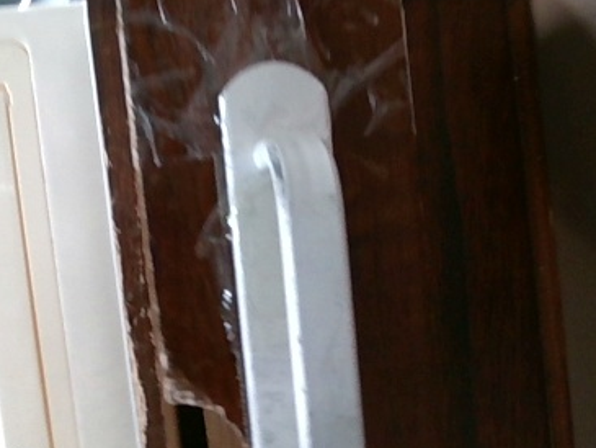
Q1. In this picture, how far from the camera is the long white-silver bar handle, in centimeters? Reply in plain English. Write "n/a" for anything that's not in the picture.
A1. In this image, the depth of the long white-silver bar handle is roughly 14.0 cm.

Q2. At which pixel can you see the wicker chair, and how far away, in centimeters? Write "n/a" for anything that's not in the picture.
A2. n/a

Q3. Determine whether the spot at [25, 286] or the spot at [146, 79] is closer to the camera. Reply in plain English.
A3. Between the spot at [25, 286] and the spot at [146, 79], the one more in the foreground is the spot at [146, 79].

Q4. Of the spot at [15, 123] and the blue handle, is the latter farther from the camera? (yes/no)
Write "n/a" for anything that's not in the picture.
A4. n/a

